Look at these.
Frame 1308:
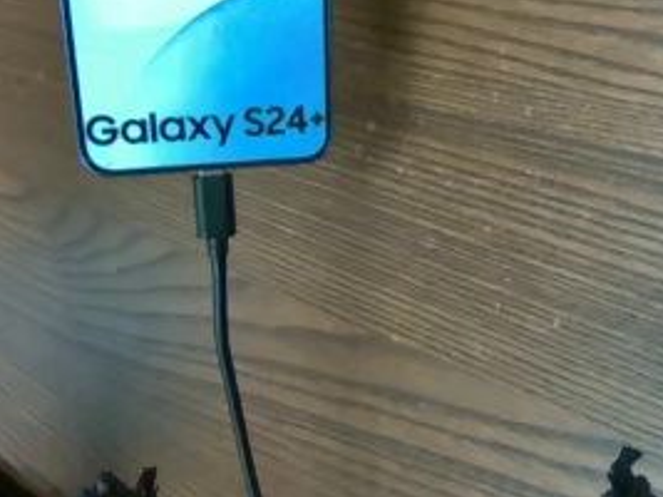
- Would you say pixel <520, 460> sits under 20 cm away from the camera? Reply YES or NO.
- NO
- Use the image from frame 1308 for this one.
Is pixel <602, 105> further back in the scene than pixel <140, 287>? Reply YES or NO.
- NO
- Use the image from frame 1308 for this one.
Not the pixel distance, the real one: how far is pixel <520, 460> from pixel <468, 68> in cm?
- about 13.8 cm
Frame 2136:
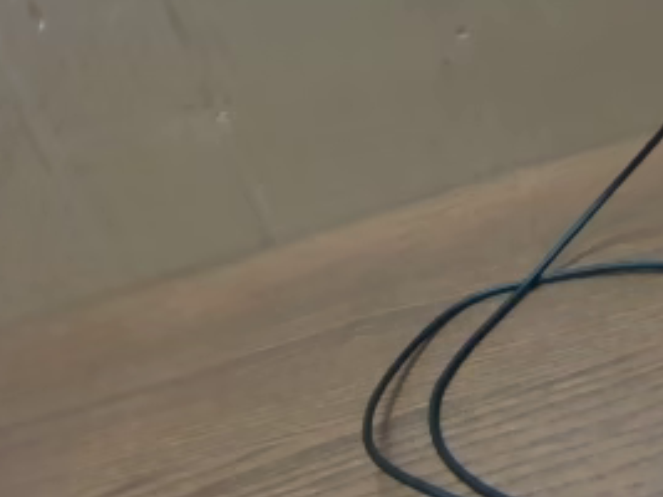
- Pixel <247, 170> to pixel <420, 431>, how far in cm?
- about 31.5 cm
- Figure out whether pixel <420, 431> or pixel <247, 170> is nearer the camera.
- pixel <420, 431>
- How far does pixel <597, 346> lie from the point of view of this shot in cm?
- about 40.5 cm
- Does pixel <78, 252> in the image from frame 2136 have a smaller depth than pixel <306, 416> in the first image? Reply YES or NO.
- NO
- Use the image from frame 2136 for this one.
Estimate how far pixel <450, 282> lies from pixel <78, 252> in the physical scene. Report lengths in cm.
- about 34.5 cm
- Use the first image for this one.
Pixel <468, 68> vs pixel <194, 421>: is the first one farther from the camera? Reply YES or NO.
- NO
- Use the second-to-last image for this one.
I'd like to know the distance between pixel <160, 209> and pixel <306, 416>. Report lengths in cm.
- about 12.4 cm
